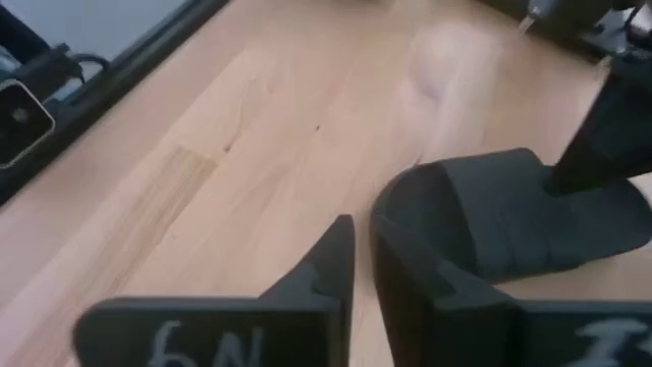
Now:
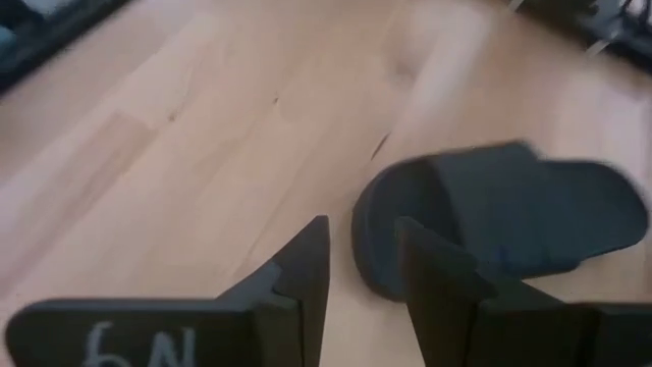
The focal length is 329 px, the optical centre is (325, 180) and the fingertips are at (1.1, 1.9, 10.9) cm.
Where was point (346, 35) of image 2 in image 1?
[375, 62]
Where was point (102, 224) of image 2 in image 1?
[177, 248]
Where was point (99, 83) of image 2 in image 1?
[161, 120]
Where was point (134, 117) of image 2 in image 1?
[194, 150]
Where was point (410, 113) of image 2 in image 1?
[438, 132]
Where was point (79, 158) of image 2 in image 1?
[150, 189]
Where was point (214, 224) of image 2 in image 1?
[276, 243]
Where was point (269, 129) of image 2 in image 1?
[315, 154]
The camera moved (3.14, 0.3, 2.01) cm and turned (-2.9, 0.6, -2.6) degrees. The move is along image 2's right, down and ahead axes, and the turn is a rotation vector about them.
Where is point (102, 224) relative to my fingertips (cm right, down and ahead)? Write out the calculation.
Match in image 1: (177, 248)
Lens distortion: small
Without the rotation = (177, 248) rotated by (2.9, -0.6, 2.6) degrees = (172, 224)
Parallax in x = 172 - 102 = 70 px
Pixels from centre = 172 - 325 = -153 px
Depth = (focal length · move right - pixels from centre · move ahead) / parallax = (329 · 3.14 - (-153) · 2.01) / 70 = (1033.06 - (-307.53)) / 70 = 1340.59 / 70 = 19.2 cm
Right of the camera ≈ -13.2 cm
Down from the camera ≈ 2.6 cm
From the fingertips = (right, down, depth) - fingertips = (-13.2, 2.6, 19.2) - (1.1, 1.9, 10.9) = (-14.3, 0.7, 8.3) cm
Would the fingertips close on that exact spot? no
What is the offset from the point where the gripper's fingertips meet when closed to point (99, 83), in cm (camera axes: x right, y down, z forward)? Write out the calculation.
Match in image 1: (161, 120)
Lens distortion: small
Without the rotation = (161, 120) rotated by (2.9, -0.6, 2.6) degrees = (158, 95)
Parallax in x = 158 - 99 = 59 px
Pixels from centre = 158 - 325 = -167 px
Depth = (focal length · move right - pixels from centre · move ahead) / parallax = (329 · 3.14 - (-167) · 2.01) / 59 = (1033.06 - (-335.67)) / 59 = 1368.73 / 59 = 23.2 cm
Right of the camera ≈ -16.2 cm
Down from the camera ≈ -7.0 cm
From the fingertips = (right, down, depth) - fingertips = (-16.2, -7.0, 23.2) - (1.1, 1.9, 10.9) = (-17.3, -8.9, 12.3) cm
Would the fingertips close on that exact spot? no
